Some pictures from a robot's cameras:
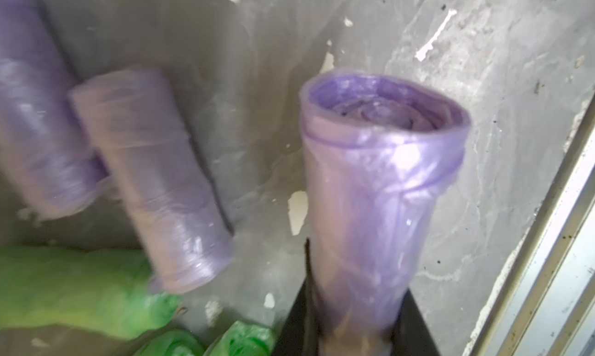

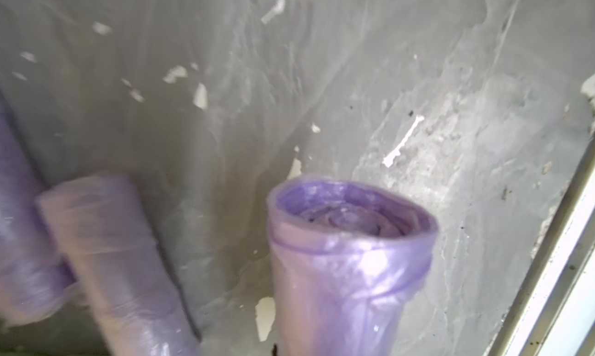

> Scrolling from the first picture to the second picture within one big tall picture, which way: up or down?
up
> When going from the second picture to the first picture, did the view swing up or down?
down
